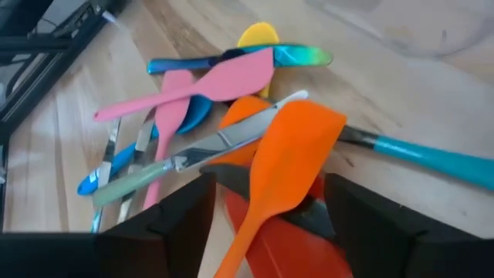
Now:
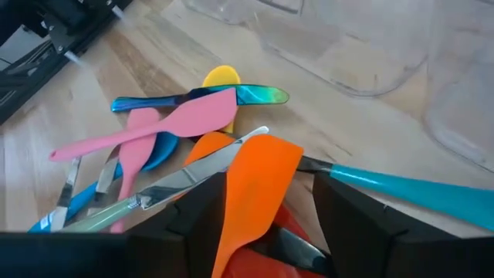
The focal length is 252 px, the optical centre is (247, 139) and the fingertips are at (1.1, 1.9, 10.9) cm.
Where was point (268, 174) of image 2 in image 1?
[305, 144]
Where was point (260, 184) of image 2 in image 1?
[296, 153]
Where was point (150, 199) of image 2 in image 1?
[187, 160]
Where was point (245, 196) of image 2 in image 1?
[279, 165]
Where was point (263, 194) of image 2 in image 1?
[299, 164]
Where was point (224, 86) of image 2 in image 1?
[260, 46]
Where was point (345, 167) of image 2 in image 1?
[391, 139]
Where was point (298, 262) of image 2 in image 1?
[330, 235]
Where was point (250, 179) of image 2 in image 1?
[285, 148]
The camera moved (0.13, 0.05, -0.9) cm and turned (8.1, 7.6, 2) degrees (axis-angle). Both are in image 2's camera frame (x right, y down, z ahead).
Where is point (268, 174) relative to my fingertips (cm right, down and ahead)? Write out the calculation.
In image 1: (305, 144)
Lens distortion: small
Corrected for the turn = (305, 144) rotated by (-8.1, -7.6, -2) degrees = (272, 178)
Shift in x = 272 - 268 = 4 px, too small to triangulate
Depth ≈ 14.4 cm
Right of the camera = (x - centre x) * depth / focal length = (268 - 247) * 14.4 / 252 = 1.2 cm
Down from the camera = (y - centre y) * depth / focal length = (174 - 139) * 14.4 / 252 = 2.0 cm
Offset = (right, down, depth) - fingertips = (1.2, 2.0, 14.4) - (1.1, 1.9, 10.9) = (0.1, 0.1, 3.5) cm
Would the fingertips close on that exact spot? no
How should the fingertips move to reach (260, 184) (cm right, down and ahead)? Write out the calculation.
In image 1: (296, 153)
Lens distortion: small
Corrected for the turn = (296, 153) rotated by (-8.1, -7.6, -2) degrees = (264, 188)
Shift in x = 264 - 260 = 4 px, too small to triangulate
Depth ≈ 14.5 cm
Right of the camera = (x - centre x) * depth / focal length = (260 - 247) * 14.5 / 252 = 0.7 cm
Down from the camera = (y - centre y) * depth / focal length = (184 - 139) * 14.5 / 252 = 2.6 cm
Offset = (right, down, depth) - fingertips = (0.7, 2.6, 14.5) - (1.1, 1.9, 10.9) = (-0.4, 0.7, 3.6) cm
Would the fingertips close on that exact spot? no
